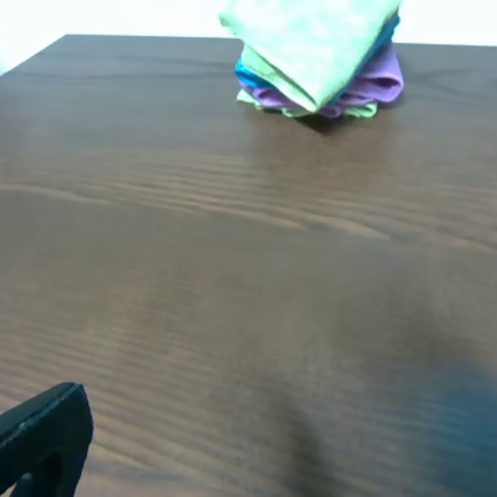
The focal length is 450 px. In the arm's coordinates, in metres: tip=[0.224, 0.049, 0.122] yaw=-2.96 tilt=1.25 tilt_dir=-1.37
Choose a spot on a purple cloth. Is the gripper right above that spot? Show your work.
Purple cloth: at (376, 87)
Where the gripper would land: below the picture
Offset right in the picture ≈ 0.073 m
Offset up in the picture ≈ 0.362 m
Picture right, in the arm's axes = (cos(yaw), sin(yaw)) = (cos(-2.96), sin(-2.96)) = (-0.984, -0.181)
Picture up, in the arm's axes = (-sin(yaw), cos(yaw)) = (0.181, -0.984)
Move = offset right × picture right + offset up × picture up = 0.073 × (-0.984, -0.181) + 0.362 × (0.181, -0.984) = (-0.006, -0.369) m
Goal = tip + move = (0.224, 0.049) + (-0.006, -0.369) = (0.218, -0.320) m
Length of the move = √((-0.006)² + (-0.369)²) = 0.369 m
Lined up (within 0.02 m)? 0.369 ≥ 0.02, so no
